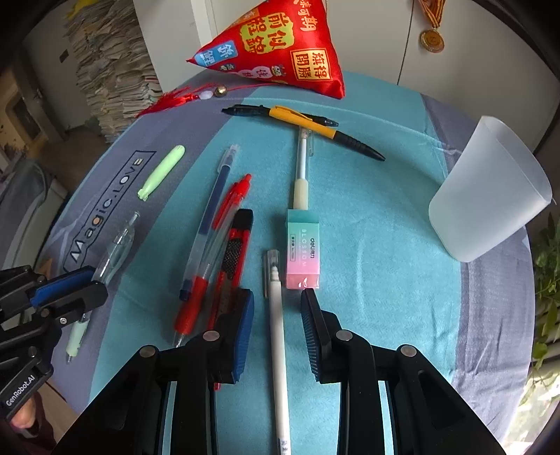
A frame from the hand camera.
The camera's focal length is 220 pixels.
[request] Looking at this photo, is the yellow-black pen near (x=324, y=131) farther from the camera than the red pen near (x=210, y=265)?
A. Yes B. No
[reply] A.
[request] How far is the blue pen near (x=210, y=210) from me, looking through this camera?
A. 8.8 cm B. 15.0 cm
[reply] B.
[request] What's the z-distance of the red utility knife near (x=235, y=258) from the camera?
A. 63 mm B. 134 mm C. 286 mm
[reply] B.
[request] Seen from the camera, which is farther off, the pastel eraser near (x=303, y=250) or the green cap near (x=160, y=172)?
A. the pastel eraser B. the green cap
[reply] B.
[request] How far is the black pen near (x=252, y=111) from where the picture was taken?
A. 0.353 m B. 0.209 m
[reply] B.
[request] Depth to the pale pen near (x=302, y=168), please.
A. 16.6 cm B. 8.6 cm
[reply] A.
